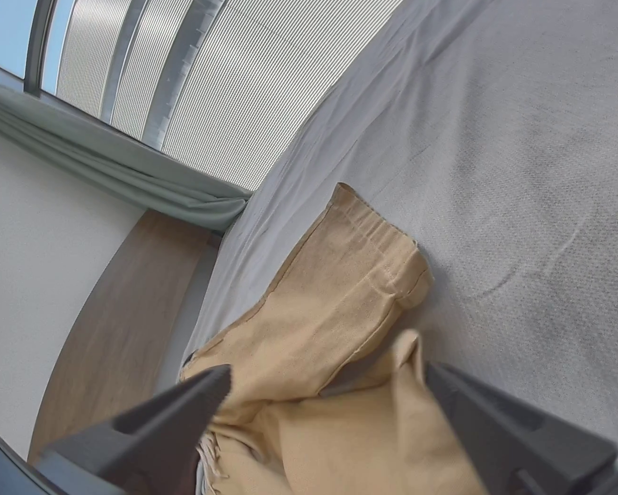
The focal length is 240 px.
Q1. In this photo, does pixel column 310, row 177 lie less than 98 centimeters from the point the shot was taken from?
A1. yes

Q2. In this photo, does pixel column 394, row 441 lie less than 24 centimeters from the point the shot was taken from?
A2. yes

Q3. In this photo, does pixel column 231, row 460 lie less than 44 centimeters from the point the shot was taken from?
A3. yes

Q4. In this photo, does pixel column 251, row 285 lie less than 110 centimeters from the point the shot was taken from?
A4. yes

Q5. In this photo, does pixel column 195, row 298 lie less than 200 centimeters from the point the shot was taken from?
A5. yes

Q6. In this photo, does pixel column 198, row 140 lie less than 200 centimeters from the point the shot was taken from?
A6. yes

